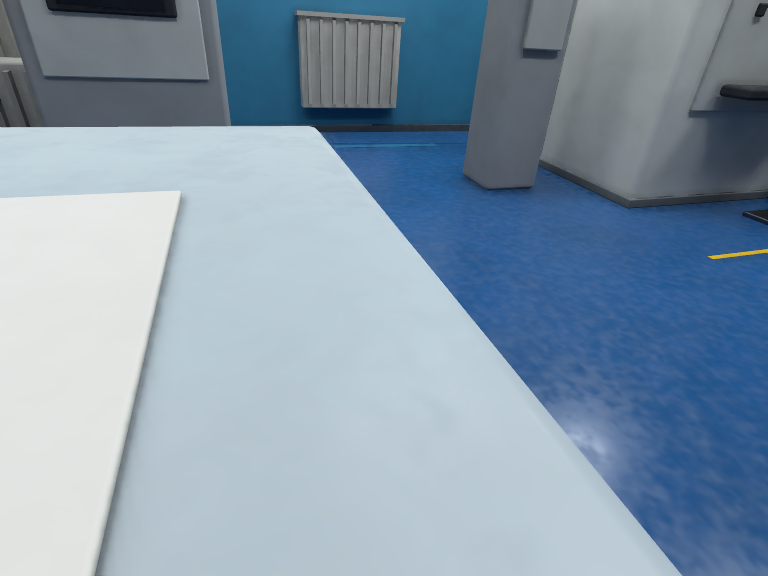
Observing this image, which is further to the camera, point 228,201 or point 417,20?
point 417,20

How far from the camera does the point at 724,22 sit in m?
2.20

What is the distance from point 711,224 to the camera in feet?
8.16

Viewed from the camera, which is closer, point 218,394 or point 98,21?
point 218,394

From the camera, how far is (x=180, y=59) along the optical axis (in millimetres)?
2338

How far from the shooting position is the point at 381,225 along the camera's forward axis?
258 mm

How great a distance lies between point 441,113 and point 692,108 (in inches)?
90.46

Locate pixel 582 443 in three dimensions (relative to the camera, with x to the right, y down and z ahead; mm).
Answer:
(499, 391, 1095)

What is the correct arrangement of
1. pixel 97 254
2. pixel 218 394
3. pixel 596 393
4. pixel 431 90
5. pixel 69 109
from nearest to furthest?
pixel 218 394
pixel 97 254
pixel 596 393
pixel 69 109
pixel 431 90

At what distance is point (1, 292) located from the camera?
17.0cm

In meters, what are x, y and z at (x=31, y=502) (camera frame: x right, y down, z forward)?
(-0.080, 0.049, 0.099)

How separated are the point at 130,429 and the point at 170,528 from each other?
3.6 centimetres

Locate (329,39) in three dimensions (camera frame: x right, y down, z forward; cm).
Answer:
(-44.4, -202.3, 354.8)

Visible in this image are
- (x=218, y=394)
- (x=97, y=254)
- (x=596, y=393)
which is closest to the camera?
(x=218, y=394)

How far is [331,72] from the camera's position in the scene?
3677 millimetres

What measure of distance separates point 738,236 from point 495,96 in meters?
1.53

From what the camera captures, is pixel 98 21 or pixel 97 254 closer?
pixel 97 254

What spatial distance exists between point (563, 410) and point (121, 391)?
1.24 metres

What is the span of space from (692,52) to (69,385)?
296.9cm

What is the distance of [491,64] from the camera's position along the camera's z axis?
254.6 centimetres

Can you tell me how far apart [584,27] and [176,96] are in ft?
8.39

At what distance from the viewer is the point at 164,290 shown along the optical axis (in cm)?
18.5

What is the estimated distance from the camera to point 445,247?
2032 mm
